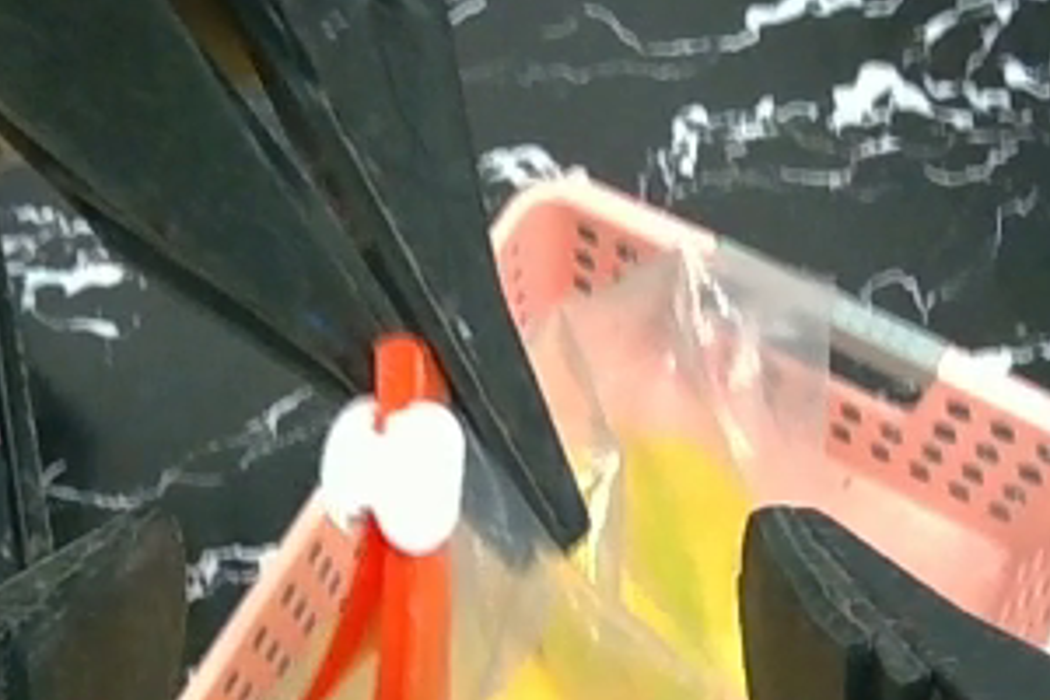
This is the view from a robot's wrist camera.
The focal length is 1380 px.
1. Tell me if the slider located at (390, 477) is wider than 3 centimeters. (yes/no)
No
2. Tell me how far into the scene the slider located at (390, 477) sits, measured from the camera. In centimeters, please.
Somewhere near 14.6 centimeters.
